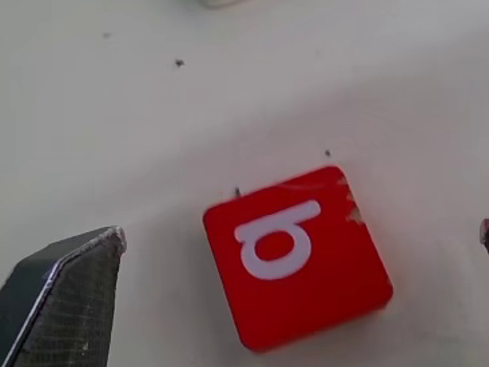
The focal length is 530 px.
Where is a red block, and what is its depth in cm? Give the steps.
Pixel: (299, 264)
Endpoints: (223, 284), (367, 233)
Apparent size = √((367 − 223)² + (284 − 233)²) = 153 px
Actual size ≈ 3.1 cm
Distance from the camera = focal length × actual size / apparent size = 530 × 3.1 / 153 = 10.7 cm
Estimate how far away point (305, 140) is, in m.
0.129
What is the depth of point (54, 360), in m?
0.069
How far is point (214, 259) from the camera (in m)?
0.119
